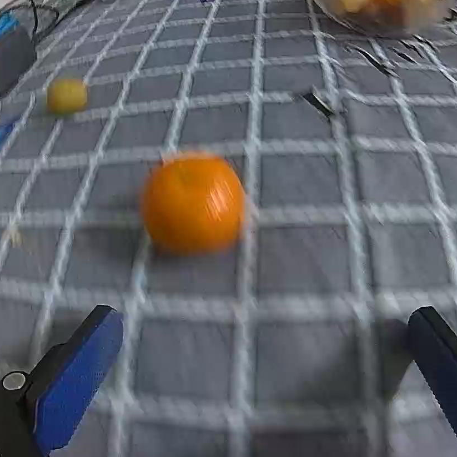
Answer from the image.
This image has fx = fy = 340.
### Depth reading at the yellow-green fruit in m? Answer in JSON.
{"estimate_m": 0.179}

### What's the minimum gripper opening that fits around the orange in m? Answer in JSON.
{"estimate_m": 0.038}

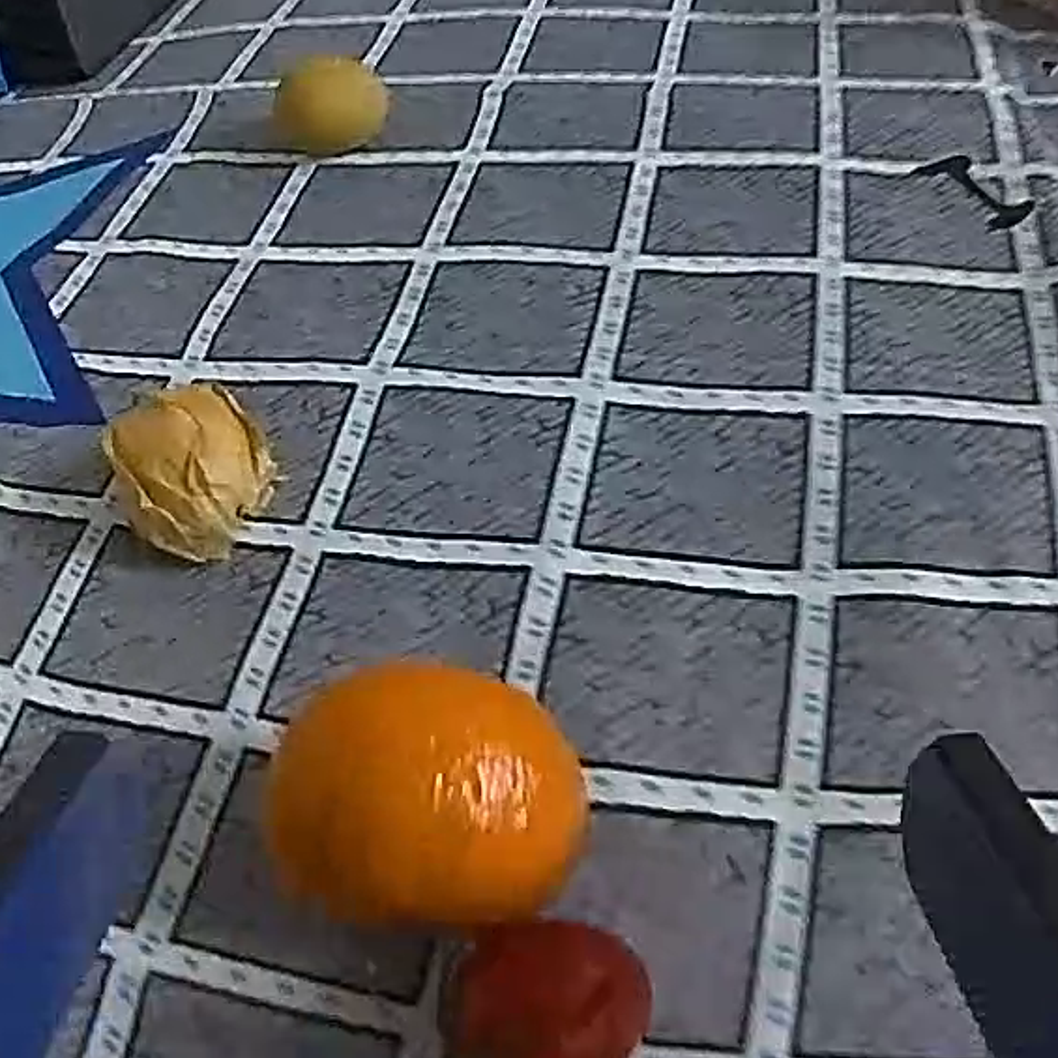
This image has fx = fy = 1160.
### Depth reading at the husked fruit at (186,470) in m? Answer in JSON.
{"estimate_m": 0.186}

